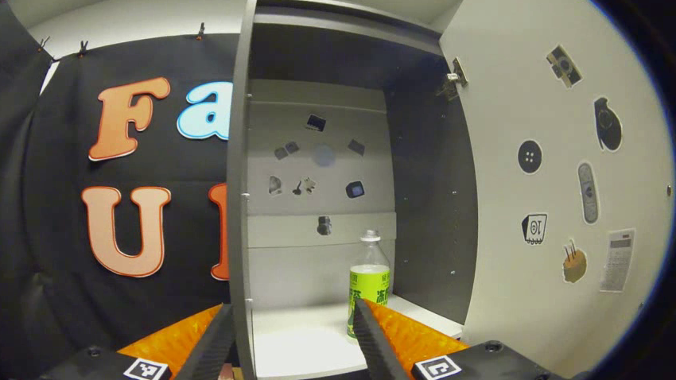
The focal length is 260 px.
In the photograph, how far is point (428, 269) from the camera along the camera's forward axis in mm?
479

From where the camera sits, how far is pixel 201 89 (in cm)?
64.4

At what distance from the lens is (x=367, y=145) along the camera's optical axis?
1.986ft

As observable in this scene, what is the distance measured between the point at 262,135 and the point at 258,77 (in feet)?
0.570

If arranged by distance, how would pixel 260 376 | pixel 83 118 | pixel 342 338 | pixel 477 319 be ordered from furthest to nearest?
pixel 83 118 > pixel 342 338 > pixel 477 319 > pixel 260 376

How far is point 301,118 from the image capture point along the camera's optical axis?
0.569 metres

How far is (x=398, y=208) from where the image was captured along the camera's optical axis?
597mm

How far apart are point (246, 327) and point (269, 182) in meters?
0.367

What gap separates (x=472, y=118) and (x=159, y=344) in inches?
18.83

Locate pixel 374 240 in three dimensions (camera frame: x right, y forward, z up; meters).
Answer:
(0.060, 0.394, -0.090)

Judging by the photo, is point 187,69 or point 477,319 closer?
point 477,319

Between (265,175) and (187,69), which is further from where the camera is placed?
(187,69)

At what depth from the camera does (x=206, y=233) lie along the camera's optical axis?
0.585 meters

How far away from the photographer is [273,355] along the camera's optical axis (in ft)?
0.971

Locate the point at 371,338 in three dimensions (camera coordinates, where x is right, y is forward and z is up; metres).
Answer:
(0.021, 0.111, -0.087)

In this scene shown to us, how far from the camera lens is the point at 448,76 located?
15.08 inches

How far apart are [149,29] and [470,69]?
1192mm

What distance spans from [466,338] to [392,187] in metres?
0.419

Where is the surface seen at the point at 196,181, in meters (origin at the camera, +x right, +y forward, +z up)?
(-0.370, 0.591, 0.025)

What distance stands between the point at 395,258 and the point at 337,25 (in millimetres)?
575

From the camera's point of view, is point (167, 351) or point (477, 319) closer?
point (167, 351)

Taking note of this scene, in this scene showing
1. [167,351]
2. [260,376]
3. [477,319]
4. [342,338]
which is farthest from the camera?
[342,338]

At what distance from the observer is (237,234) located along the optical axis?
0.233 meters
